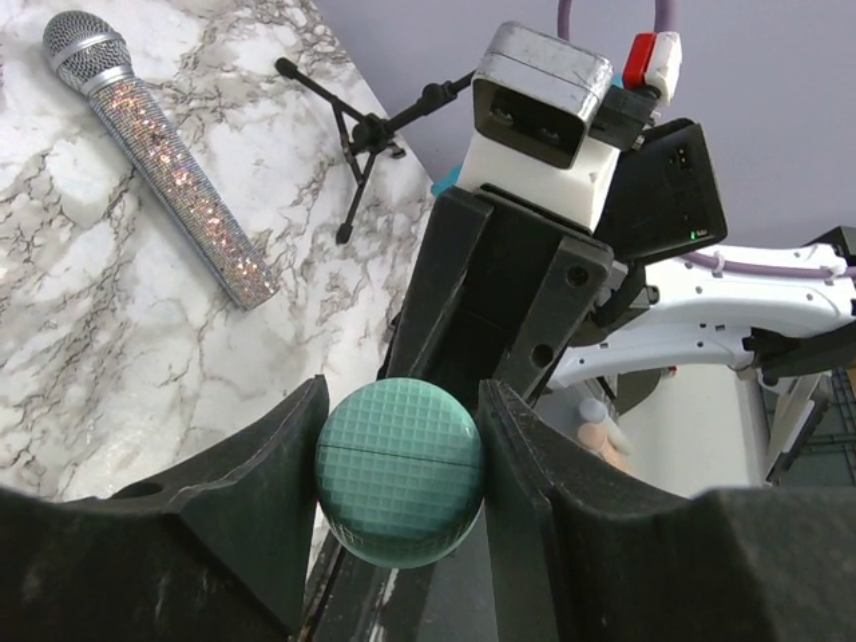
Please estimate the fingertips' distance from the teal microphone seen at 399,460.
40 millimetres
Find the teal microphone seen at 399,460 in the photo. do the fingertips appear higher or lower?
higher
